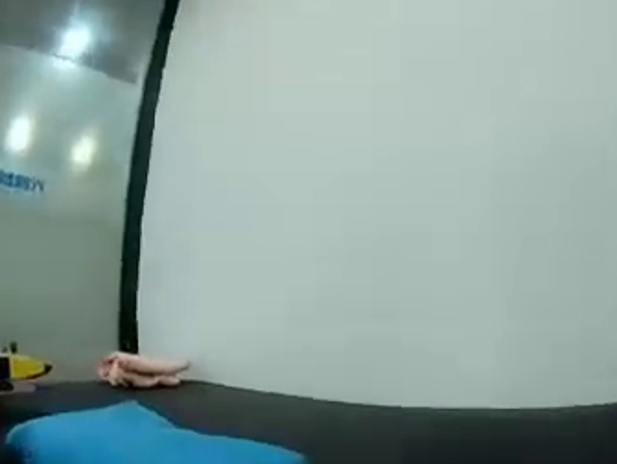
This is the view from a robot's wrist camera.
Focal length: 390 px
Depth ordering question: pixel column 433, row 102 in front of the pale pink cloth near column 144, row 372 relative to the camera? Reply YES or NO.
YES

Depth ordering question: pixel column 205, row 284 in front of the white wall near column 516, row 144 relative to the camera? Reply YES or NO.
NO

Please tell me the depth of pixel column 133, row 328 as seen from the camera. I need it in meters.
1.116 meters

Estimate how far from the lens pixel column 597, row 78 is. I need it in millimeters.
462 millimeters

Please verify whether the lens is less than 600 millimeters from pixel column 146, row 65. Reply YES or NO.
NO

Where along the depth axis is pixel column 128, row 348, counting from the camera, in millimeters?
1100 millimeters

